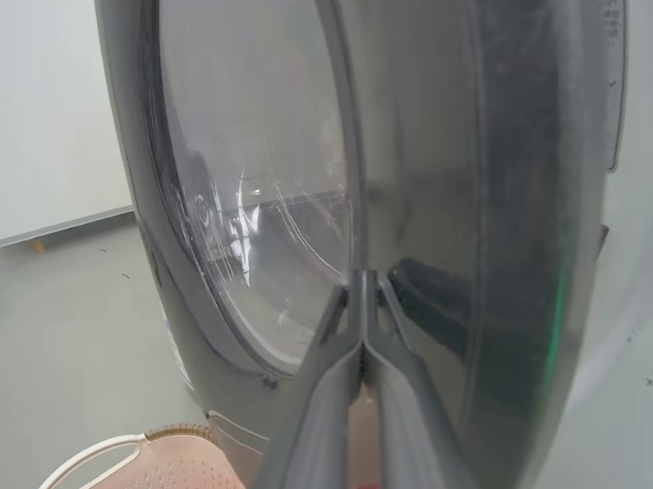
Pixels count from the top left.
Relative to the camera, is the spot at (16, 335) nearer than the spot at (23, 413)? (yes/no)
No.

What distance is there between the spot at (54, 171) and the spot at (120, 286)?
Approx. 11.3 inches.

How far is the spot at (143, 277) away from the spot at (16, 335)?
Approx. 9.9 inches.

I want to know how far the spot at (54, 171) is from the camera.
Approx. 34.7 inches.

